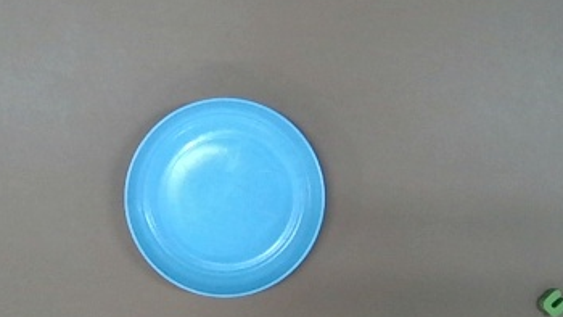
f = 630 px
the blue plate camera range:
64.5 cm
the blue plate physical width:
20.2 cm
